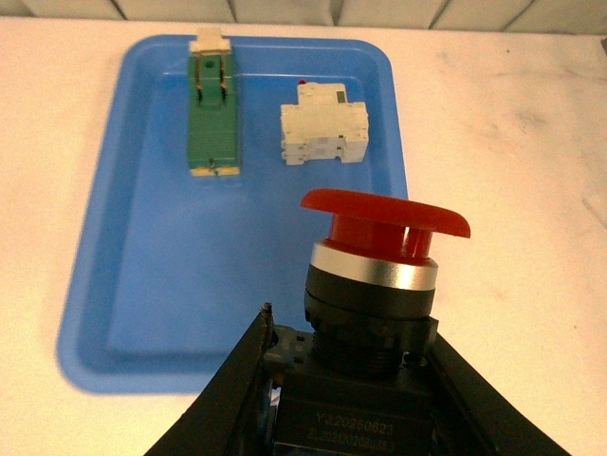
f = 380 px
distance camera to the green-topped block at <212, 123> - 334 millimetres.
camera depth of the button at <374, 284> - 75 millimetres.
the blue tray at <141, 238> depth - 323 millimetres.
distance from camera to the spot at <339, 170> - 355 millimetres.
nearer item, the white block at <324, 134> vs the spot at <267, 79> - The white block at <324, 134>.
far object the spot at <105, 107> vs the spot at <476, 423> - The spot at <105, 107>.
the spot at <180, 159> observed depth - 354 millimetres.
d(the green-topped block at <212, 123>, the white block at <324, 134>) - 100 millimetres.
